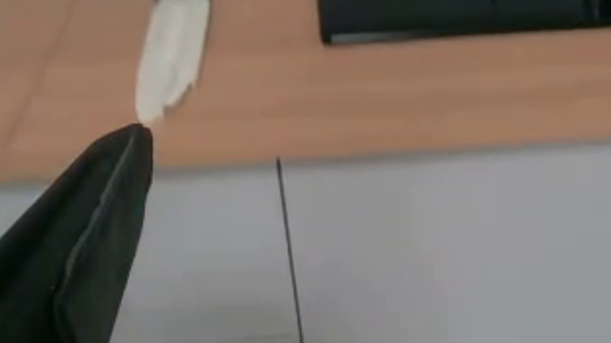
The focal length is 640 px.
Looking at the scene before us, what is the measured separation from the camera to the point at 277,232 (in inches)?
17.75

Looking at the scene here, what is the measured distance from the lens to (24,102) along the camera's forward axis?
0.426 m

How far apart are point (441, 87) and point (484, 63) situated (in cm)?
3.9

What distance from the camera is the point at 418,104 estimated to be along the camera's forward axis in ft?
1.292

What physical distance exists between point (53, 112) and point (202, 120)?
0.323ft

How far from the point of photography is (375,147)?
1.230 ft

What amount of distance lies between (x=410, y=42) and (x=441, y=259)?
16.6 centimetres

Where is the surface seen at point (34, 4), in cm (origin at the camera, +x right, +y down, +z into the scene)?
(-21.2, -13.1, 51.4)

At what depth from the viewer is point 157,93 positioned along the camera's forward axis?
40.2 cm

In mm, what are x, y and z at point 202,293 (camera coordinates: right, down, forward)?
(-80, 95, 508)

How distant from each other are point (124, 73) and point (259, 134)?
116mm

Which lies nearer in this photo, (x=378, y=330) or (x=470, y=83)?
(x=470, y=83)

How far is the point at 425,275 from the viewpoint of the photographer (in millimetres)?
501

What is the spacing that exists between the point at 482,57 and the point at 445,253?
0.151m

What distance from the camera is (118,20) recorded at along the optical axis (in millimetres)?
487

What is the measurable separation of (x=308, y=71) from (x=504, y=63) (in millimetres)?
130

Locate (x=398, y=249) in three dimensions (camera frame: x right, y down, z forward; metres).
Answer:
(0.069, 0.058, 0.471)

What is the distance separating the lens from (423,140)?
1.231 feet

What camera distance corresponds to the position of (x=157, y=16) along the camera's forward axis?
46.2cm
